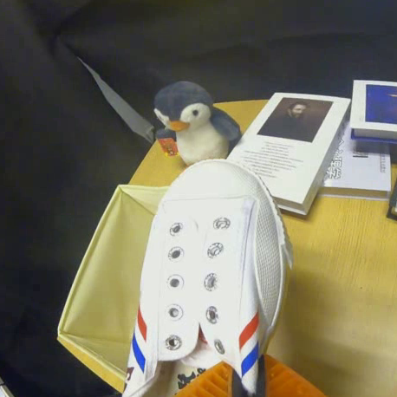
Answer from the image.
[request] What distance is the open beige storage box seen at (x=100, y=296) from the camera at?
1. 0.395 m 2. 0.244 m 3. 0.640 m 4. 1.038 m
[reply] 1
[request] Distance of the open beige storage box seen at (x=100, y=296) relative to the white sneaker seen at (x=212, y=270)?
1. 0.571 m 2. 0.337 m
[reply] 2
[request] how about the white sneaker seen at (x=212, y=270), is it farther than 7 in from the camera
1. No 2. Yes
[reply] 1
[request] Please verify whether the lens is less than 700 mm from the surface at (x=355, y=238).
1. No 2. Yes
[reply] 2
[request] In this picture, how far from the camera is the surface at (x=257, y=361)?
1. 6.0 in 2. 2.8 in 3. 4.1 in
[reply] 3
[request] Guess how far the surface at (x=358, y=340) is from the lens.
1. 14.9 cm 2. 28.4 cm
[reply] 2
